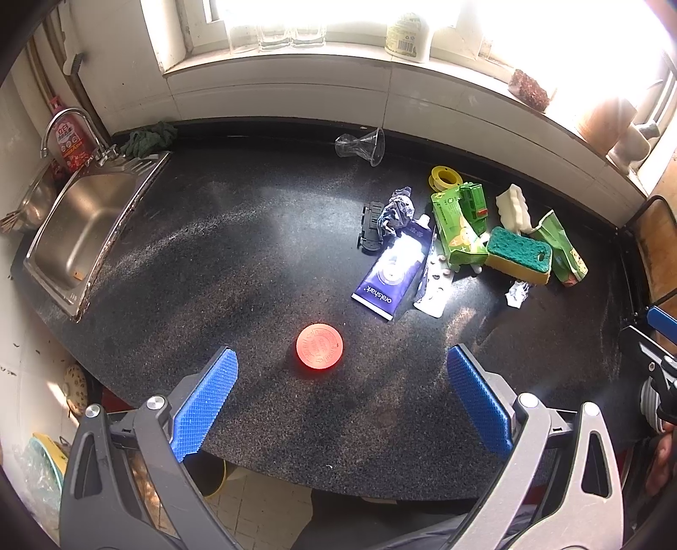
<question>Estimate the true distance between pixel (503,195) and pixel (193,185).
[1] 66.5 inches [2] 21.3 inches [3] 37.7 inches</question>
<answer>[2] 21.3 inches</answer>
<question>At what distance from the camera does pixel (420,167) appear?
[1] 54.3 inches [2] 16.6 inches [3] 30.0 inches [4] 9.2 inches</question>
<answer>[2] 16.6 inches</answer>
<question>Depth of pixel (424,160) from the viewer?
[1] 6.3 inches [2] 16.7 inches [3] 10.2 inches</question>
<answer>[2] 16.7 inches</answer>
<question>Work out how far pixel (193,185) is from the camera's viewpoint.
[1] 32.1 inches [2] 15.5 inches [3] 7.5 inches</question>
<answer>[2] 15.5 inches</answer>
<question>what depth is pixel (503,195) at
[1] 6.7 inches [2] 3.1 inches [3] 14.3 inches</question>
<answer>[3] 14.3 inches</answer>
